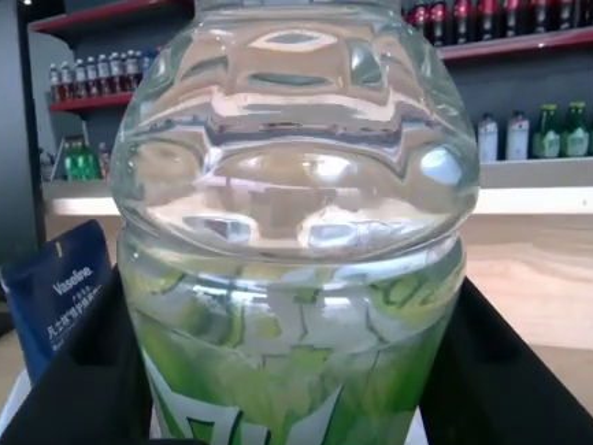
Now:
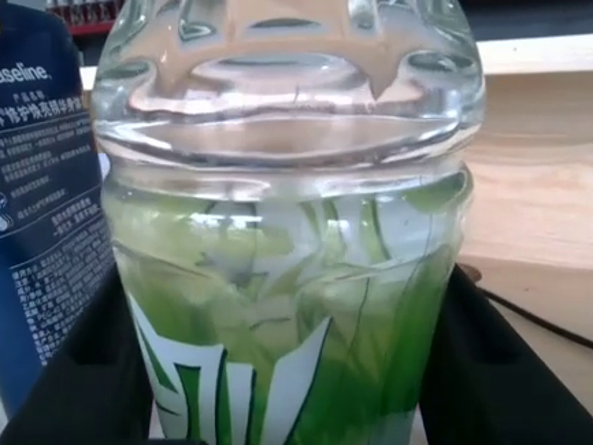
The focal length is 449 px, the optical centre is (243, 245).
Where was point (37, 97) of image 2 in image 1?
[89, 291]
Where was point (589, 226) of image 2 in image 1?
[523, 308]
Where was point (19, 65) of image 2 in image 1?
[78, 273]
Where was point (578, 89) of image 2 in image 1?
hidden
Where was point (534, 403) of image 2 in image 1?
on the gripper
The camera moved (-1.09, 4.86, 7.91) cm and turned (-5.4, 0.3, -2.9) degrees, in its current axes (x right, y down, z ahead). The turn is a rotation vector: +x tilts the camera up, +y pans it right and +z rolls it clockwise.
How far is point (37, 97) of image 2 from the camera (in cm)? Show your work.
In image 1: (89, 291)
Lens distortion: small
With the camera's turn undone = (89, 291) rotated by (5.4, -0.3, 2.9) degrees = (86, 241)
Disparity in y = 241 - 97 = 144 px
Pixels from centre = 241 - 245 = -4 px
Depth = (focal length · move down - pixels from centre · move ahead) / disparity = (449 · 4.86 - (-4) · 7.91) / 144 = (2182.14 - (-31.64)) / 144 = 2213.78 / 144 = 15.4 cm
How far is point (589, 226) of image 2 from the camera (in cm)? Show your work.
In image 1: (523, 308)
Lens distortion: small
With the camera's turn undone = (523, 308) rotated by (5.4, -0.3, 2.9) degrees = (515, 279)
Disparity in x = 515 - 589 = -74 px
Pixels from centre = 515 - 243 = 272 px
Depth = (focal length · move right - pixels from centre · move ahead) / disparity = (449 · (-1.09) - 272 · 7.91) / (-74) = (-489.41 - 2151.52) / (-74) = -2640.93 / (-74) = 35.7 cm
